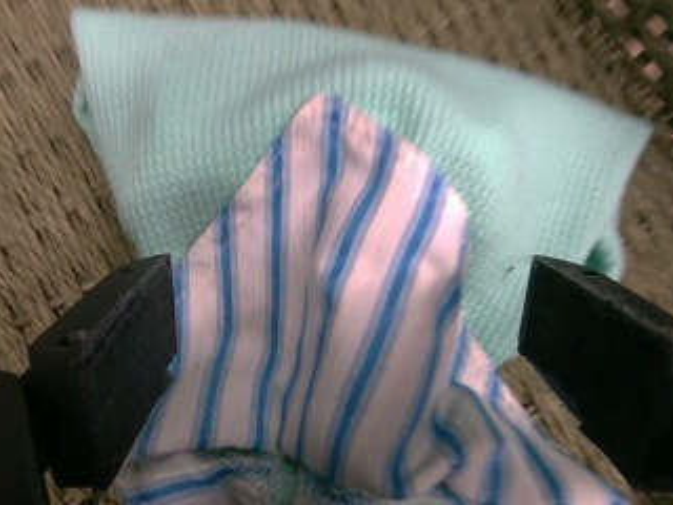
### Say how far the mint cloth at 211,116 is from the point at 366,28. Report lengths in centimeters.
I'd say 6.8 centimeters.

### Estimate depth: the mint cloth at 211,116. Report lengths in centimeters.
I'd say 12.5 centimeters.

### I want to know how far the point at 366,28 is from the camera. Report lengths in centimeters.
15.7 centimeters.

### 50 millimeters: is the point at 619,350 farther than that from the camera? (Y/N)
Y

